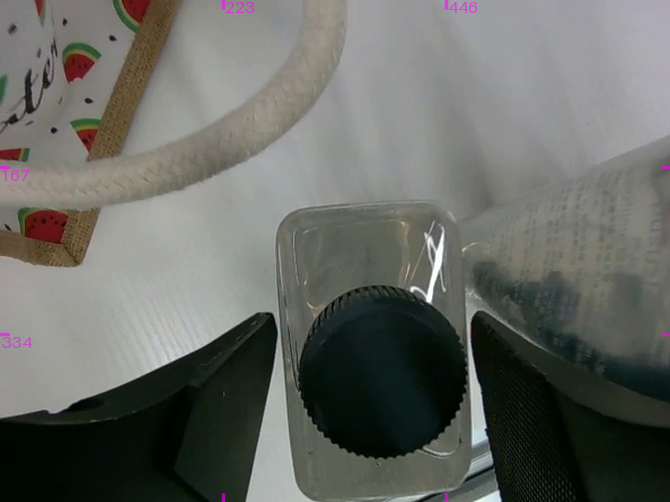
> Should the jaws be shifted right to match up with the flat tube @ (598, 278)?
Yes.
